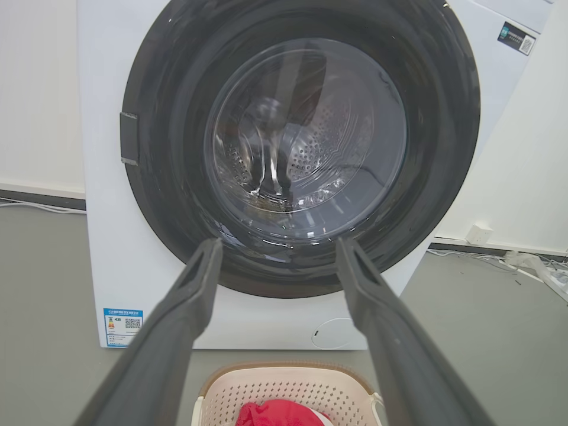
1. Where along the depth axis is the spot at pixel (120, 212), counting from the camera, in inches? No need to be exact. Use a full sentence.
Measured from the camera, the spot at pixel (120, 212) is 17 inches away.
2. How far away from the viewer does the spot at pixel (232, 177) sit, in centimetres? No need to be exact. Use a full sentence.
From the lens, the spot at pixel (232, 177) is about 44 centimetres away.
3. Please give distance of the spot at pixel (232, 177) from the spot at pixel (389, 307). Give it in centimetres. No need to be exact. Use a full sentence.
The spot at pixel (389, 307) lies at a distance from the spot at pixel (232, 177) of about 39 centimetres.
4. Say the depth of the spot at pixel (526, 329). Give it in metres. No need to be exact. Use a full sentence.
The estimated depth of the spot at pixel (526, 329) from the camera is 0.88 metres.
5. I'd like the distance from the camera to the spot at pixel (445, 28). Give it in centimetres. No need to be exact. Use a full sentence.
Measured from the camera, the spot at pixel (445, 28) is 33 centimetres away.
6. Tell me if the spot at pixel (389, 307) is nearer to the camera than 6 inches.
Yes.
